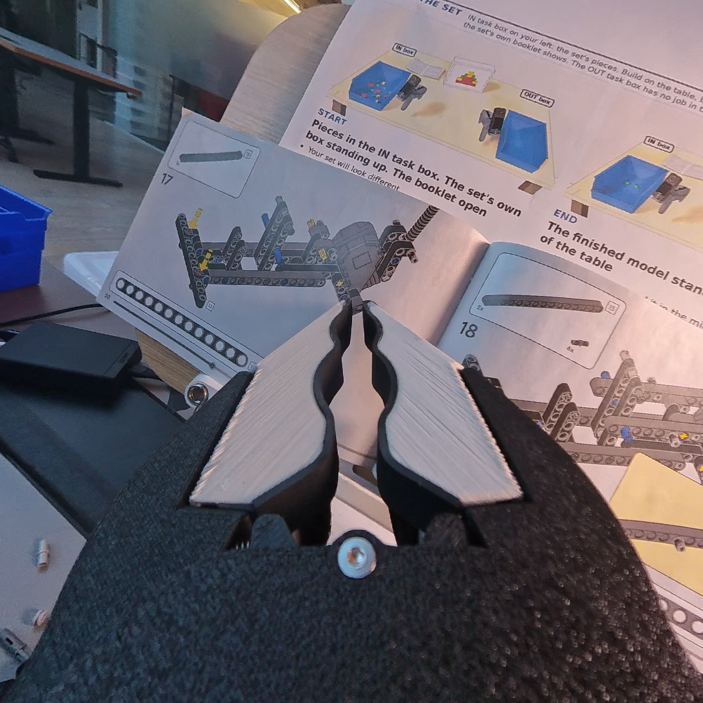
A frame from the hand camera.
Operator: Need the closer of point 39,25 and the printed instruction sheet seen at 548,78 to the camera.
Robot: The printed instruction sheet seen at 548,78 is nearer the lens.
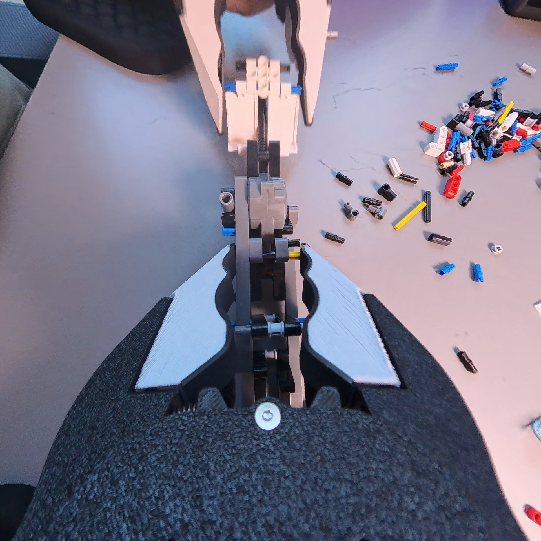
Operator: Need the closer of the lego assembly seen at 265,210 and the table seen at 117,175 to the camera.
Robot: The lego assembly is nearer the lens.
